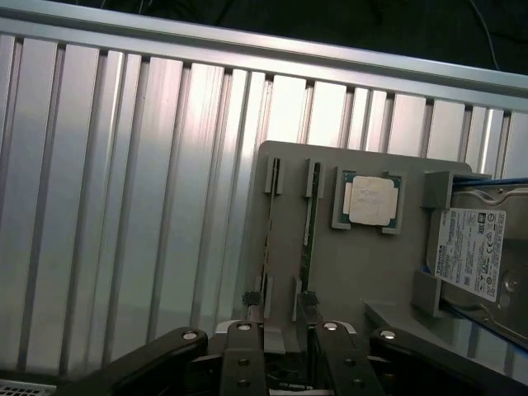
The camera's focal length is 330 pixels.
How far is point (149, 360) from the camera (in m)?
0.09
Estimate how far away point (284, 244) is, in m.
0.30
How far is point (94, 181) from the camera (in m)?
0.31
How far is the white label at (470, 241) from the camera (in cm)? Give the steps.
Physical size ≈ 6.1 cm
Edge pixels: (465, 289), (474, 209)
Apparent size = √((474 - 465)² + (289 - 209)²) = 81 px
Depth = focal length × physical size / apparent size = 330 × 6.1 / 81 = 24.9 cm
